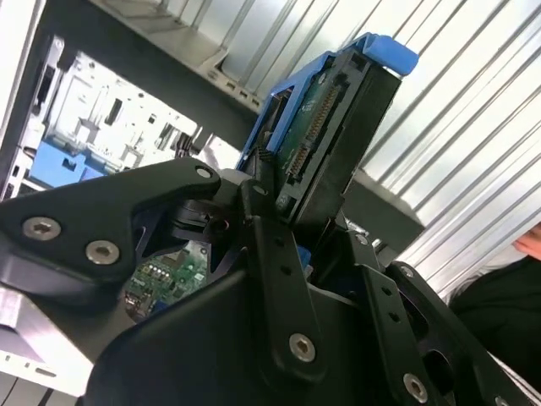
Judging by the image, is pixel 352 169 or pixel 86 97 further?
pixel 86 97

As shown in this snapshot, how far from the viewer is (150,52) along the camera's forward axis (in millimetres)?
246

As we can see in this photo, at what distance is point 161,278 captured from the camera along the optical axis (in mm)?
557

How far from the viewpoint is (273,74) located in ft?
1.365

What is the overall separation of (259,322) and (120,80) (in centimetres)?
25.1

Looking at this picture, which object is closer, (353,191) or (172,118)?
(172,118)

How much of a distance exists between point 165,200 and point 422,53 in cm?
41.8

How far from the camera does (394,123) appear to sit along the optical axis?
44.5 centimetres

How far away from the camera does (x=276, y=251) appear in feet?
0.285

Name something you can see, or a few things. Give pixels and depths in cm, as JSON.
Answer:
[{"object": "disk", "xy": [330, 144], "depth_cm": 11.9}]

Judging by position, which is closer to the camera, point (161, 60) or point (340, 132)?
point (340, 132)

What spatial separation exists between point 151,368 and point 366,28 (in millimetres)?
428

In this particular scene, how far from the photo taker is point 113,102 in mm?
274

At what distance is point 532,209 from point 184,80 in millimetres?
542

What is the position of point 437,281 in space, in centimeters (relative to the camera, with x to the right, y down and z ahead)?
(29.3, 13.9, 57.9)

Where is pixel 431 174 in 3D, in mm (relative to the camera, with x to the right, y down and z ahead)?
(235, -39, 482)

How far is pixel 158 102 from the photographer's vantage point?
0.267 metres

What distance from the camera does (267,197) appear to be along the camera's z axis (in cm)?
11.7
